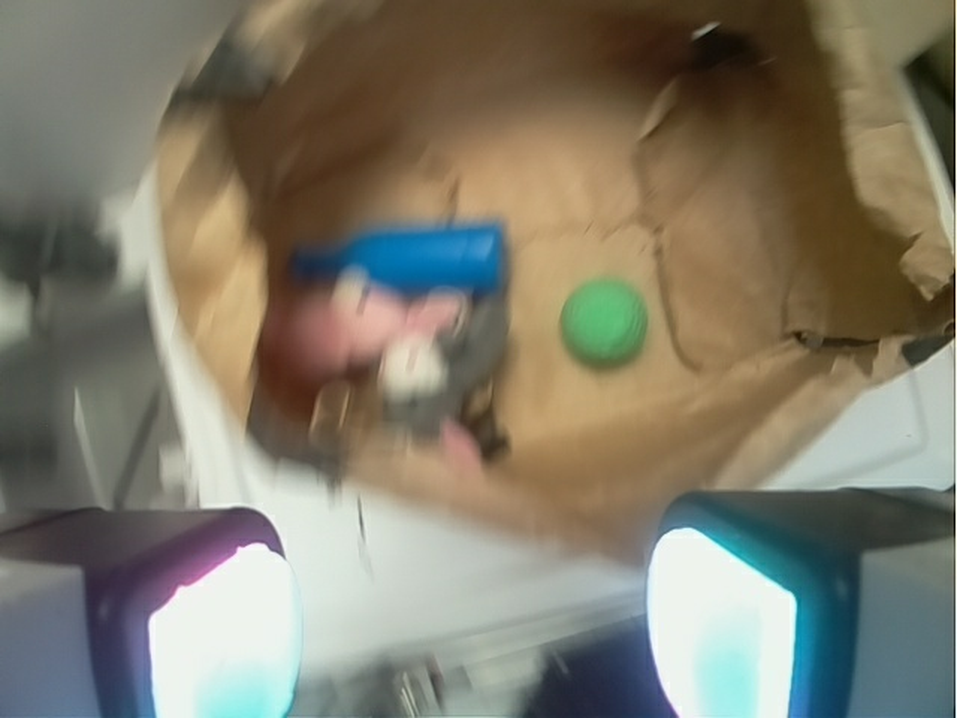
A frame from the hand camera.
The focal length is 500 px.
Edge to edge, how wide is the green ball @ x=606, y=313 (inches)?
about 1.7 in
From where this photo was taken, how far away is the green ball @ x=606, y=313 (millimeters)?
about 249 mm
